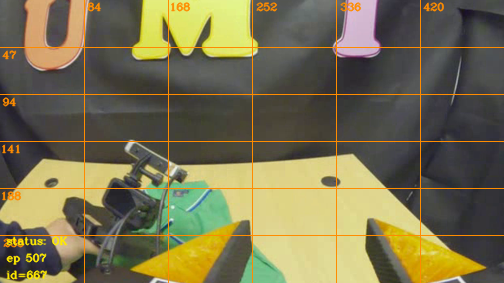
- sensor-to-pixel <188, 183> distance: 0.699 metres
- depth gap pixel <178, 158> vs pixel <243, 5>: 0.199 metres
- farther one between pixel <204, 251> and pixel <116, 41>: pixel <116, 41>
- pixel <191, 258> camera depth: 0.111 metres
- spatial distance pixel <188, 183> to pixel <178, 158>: 0.134 metres
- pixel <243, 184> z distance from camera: 0.711 metres
